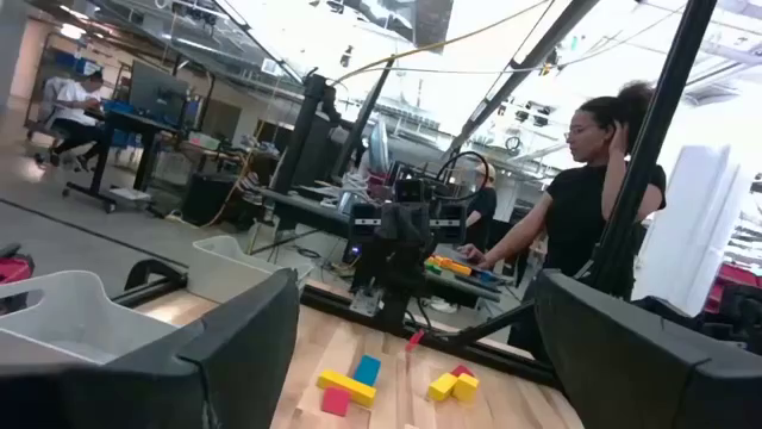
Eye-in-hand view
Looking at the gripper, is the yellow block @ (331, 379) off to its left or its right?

left

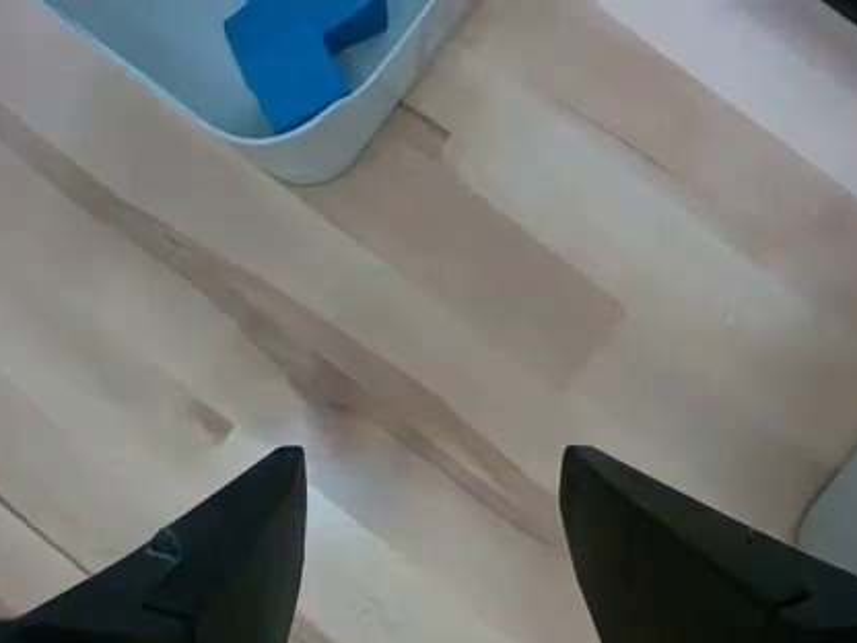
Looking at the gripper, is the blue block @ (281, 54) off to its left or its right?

left

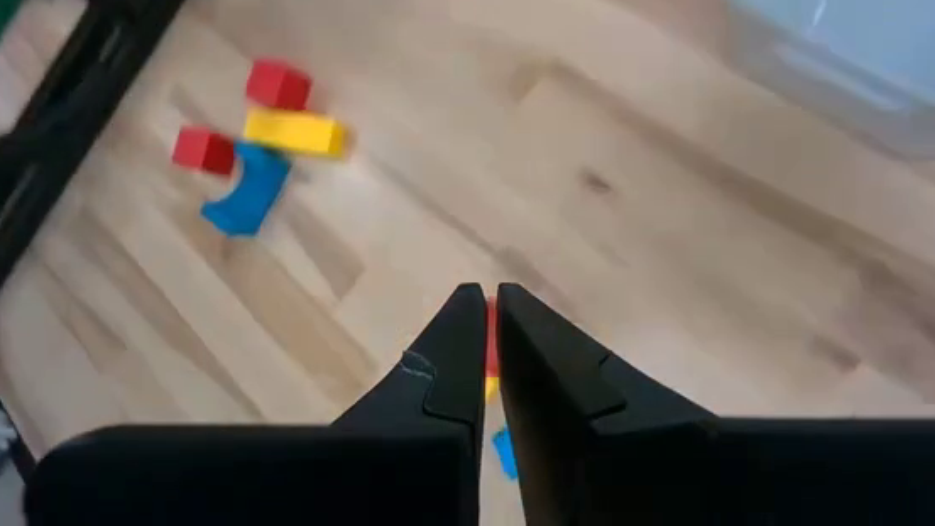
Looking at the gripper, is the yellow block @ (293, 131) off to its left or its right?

left

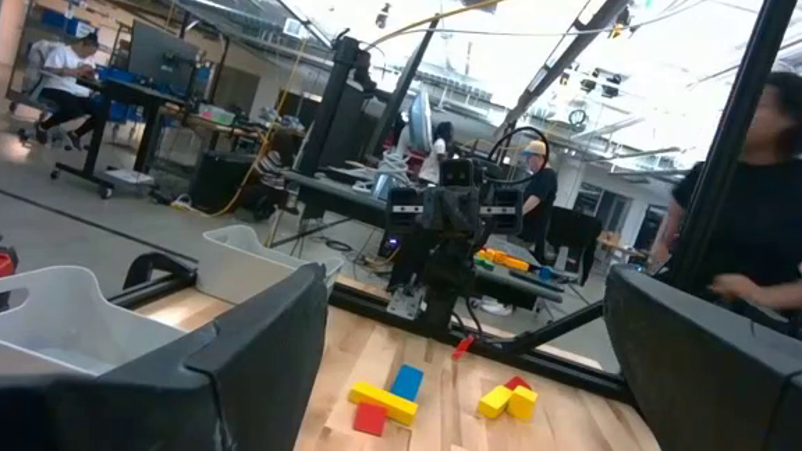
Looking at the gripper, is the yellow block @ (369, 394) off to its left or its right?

left

